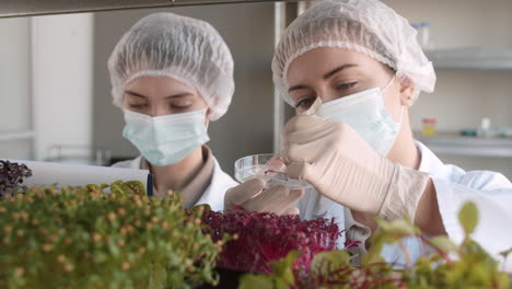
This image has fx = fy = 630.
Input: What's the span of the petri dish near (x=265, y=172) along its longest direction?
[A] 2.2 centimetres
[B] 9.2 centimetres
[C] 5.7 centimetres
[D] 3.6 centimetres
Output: [B] 9.2 centimetres
